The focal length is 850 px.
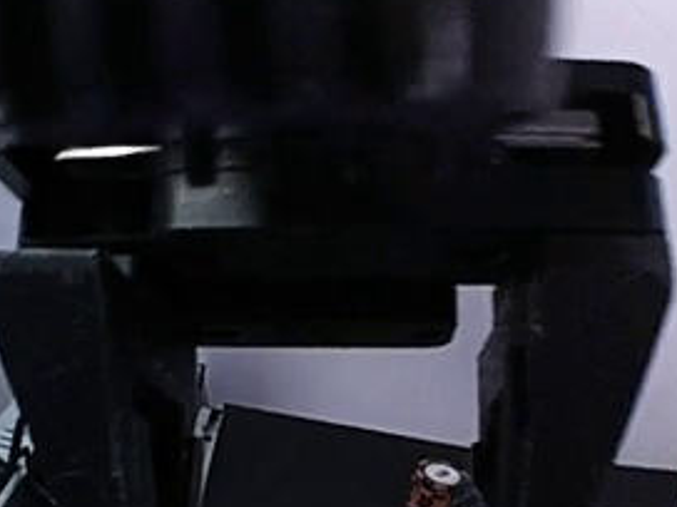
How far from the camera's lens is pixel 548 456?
10.7cm

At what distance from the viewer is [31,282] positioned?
0.351 feet

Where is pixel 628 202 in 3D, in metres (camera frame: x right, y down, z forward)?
(0.038, -0.007, 0.107)

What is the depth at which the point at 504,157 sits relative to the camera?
0.111m

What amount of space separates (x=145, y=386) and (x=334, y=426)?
0.557 m

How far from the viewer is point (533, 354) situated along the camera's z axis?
10.6 centimetres

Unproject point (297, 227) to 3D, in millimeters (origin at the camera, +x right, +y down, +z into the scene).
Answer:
(-5, -3, 109)

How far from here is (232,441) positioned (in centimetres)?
61.4

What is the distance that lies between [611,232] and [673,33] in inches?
24.23

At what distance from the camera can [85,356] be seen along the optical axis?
10.7cm

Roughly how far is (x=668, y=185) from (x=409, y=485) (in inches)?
13.03

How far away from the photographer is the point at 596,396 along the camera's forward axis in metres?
0.106

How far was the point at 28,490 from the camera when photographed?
1.636 feet

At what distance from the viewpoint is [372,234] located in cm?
11.2

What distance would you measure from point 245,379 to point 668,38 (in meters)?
0.462

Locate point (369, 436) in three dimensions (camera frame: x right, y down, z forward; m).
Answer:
(0.026, 0.145, 0.667)

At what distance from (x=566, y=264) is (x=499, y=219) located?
0.010 metres

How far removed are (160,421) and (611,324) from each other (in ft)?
0.268
